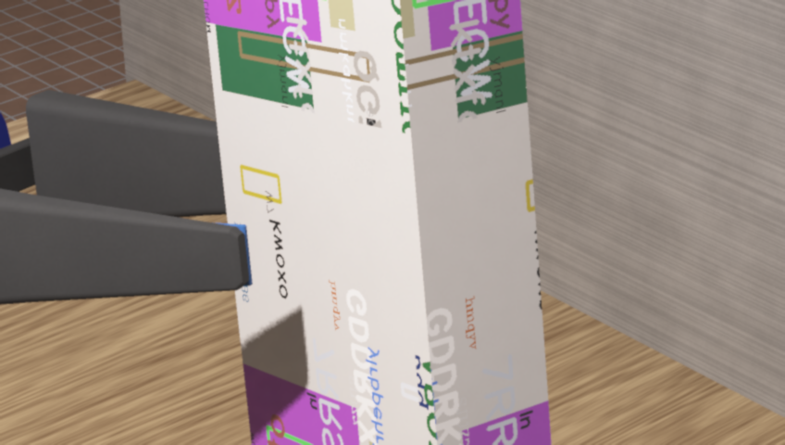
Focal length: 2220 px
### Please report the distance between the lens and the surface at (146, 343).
Approximately 1219 millimetres

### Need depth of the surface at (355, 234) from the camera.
Approximately 539 millimetres

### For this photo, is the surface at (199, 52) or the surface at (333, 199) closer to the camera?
The surface at (333, 199)

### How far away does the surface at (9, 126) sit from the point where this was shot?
Approximately 1470 millimetres

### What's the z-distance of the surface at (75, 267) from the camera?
Approximately 555 millimetres

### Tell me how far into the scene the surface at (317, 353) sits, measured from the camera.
Approximately 566 millimetres

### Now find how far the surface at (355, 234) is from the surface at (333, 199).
Approximately 11 millimetres

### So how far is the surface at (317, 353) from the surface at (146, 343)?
Approximately 664 millimetres

